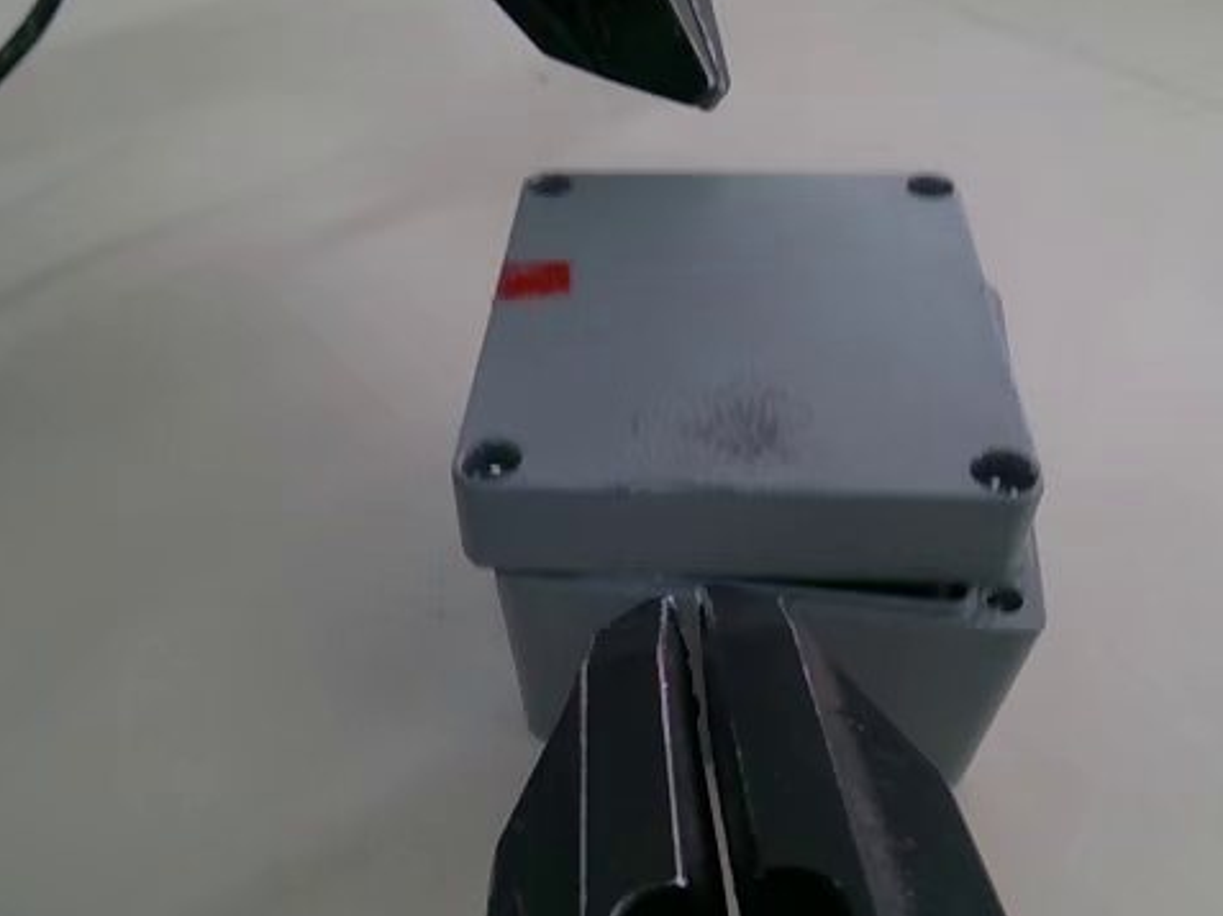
Question: Looking at the picture, what's the actual width of the grey lid?
Answer: 6.2 cm

Question: How far does the grey lid lie from the point of view of this shot?
Answer: 11.7 cm

